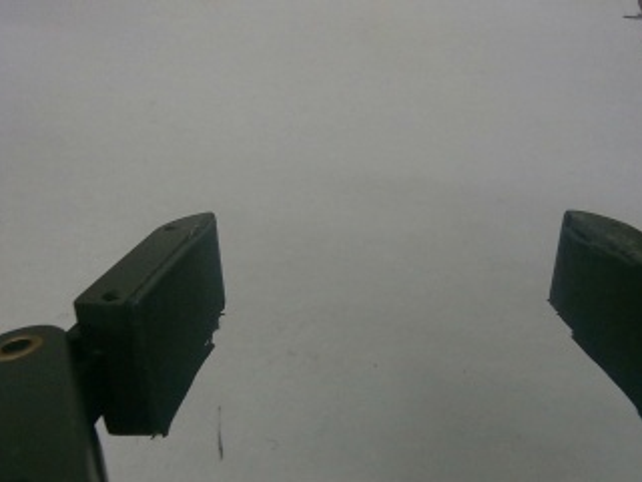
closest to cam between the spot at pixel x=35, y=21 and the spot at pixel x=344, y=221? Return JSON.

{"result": "spot at pixel x=344, y=221"}

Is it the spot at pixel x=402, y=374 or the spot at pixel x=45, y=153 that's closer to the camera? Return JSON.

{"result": "spot at pixel x=402, y=374"}

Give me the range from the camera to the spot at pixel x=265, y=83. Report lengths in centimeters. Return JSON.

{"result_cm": 21.8}

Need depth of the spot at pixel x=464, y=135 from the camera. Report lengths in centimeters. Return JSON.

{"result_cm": 18.9}

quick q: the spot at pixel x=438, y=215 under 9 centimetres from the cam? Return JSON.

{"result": false}

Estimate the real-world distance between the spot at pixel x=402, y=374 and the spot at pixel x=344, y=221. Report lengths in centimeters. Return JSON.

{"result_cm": 6.2}

